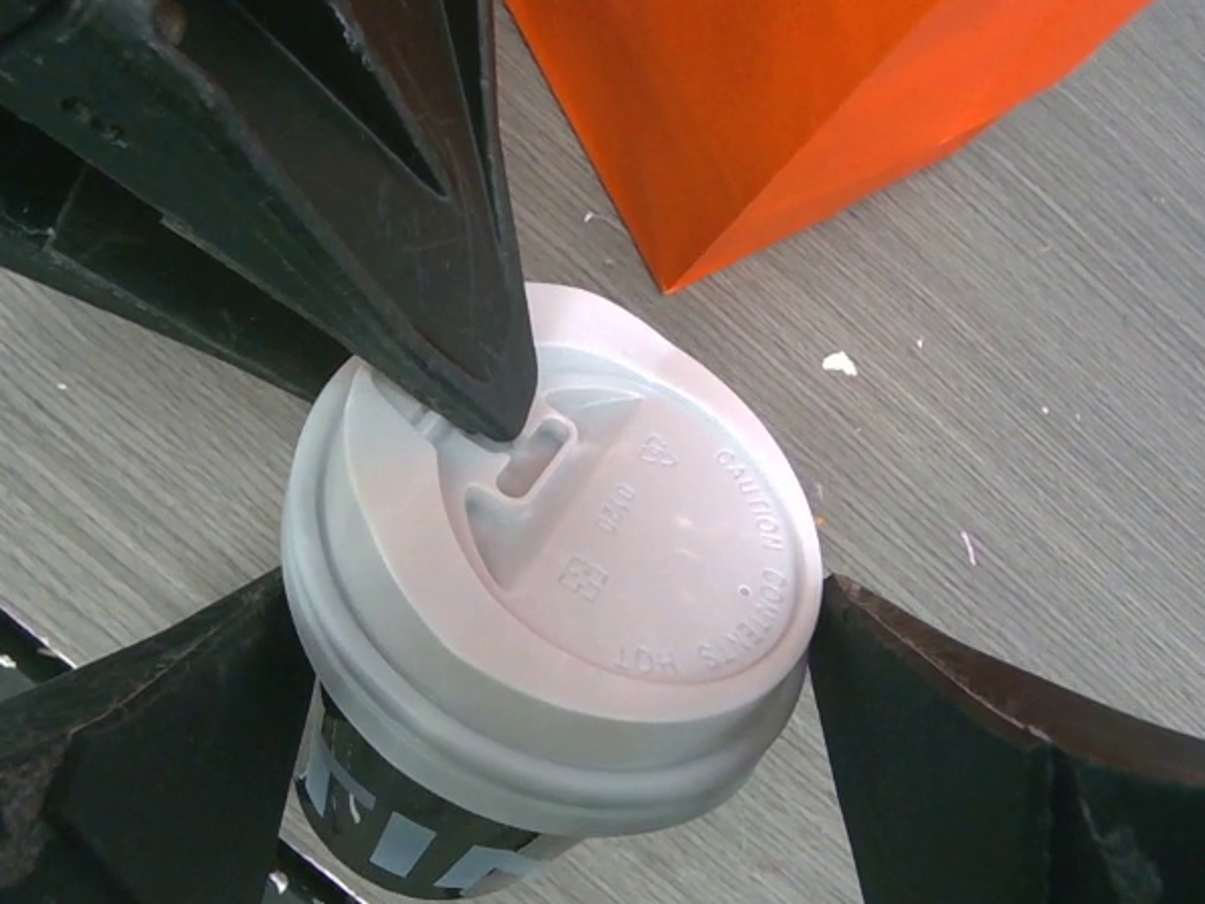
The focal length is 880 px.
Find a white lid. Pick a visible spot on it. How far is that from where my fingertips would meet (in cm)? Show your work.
Where the fingertips would meet: at (562, 596), depth ≈ 14.9 cm
White lid: at (557, 585), depth ≈ 11.9 cm
Forward = object depth - fingertip depth = 11.9 - 14.9 = -3.0 cm
Right of the fingertips ≈ 0.0 cm
Down from the fingertips ≈ -0.5 cm
Distance = sqrt(forward^2 + right^2 + down^2) = sqrt((-3.0)^2 + 0.0^2 + (-0.5)^2) = 3.0 cm
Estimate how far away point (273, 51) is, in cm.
8.6
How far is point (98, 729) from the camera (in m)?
0.08
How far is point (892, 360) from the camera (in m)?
0.26
